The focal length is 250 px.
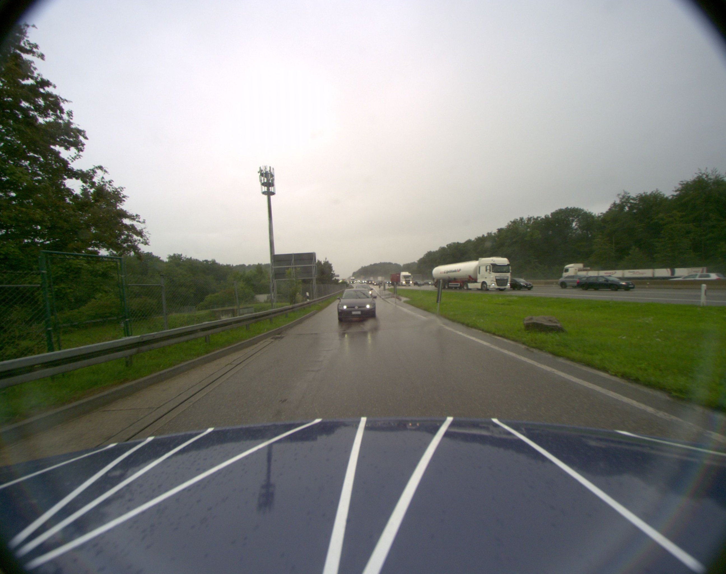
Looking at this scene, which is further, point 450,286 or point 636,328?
point 450,286

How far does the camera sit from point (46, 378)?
3.23m

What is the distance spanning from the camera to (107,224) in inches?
250

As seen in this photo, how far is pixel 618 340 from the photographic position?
20.8ft

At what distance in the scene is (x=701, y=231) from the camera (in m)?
65.4

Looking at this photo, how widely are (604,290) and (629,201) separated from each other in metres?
82.2

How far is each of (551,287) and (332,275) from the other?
3528 cm

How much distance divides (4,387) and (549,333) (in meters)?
9.39

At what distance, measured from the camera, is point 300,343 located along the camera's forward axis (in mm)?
7875

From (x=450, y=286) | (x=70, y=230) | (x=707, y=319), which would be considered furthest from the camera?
(x=450, y=286)

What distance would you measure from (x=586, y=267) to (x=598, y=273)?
7.34ft

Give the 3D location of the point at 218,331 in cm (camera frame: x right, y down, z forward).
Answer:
(-373, 105, 653)

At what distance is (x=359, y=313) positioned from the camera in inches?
428

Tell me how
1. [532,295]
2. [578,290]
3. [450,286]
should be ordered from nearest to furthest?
[532,295]
[578,290]
[450,286]

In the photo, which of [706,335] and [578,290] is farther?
[578,290]

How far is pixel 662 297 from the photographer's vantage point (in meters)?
16.8

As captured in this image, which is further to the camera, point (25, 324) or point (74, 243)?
point (25, 324)

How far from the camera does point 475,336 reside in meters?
8.01

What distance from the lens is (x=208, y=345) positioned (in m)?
6.67

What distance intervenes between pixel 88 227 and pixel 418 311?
45.5 feet

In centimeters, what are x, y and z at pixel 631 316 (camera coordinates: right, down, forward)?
(1135, 115, 1083)

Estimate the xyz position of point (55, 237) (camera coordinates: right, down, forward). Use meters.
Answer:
(-8.17, -1.38, 6.75)

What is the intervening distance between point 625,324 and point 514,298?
1087 centimetres
